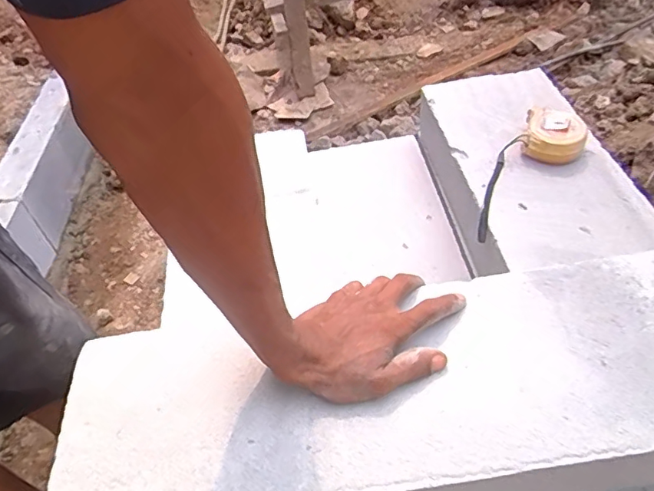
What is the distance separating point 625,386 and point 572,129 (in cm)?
38.0

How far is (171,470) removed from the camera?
373mm

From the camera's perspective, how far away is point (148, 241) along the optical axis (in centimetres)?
135.3

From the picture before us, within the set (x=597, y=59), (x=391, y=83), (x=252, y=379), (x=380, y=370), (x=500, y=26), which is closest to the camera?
(x=380, y=370)

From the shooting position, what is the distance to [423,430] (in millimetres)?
374

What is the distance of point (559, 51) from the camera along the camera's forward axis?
148.2cm

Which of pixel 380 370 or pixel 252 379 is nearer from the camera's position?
pixel 380 370

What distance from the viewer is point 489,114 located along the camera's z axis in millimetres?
741

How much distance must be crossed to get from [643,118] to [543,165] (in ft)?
1.00

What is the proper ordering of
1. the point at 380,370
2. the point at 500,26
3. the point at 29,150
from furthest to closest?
1. the point at 500,26
2. the point at 29,150
3. the point at 380,370

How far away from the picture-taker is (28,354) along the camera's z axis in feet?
1.81

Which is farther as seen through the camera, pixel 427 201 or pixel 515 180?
pixel 427 201

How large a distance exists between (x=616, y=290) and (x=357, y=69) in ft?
5.15

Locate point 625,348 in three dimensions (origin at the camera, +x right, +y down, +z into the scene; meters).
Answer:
(0.233, 0.081, 0.393)

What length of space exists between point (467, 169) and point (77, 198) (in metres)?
1.16

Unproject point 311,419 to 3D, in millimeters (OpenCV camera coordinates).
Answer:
(-12, 134, 386)

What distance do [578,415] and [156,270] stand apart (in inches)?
44.31

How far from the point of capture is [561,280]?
0.44 m

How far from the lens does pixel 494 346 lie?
40.9cm

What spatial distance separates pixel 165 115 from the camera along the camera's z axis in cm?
23.8

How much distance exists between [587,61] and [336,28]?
0.93 meters

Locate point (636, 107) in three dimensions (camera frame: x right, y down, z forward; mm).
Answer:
(520, -233, 844)
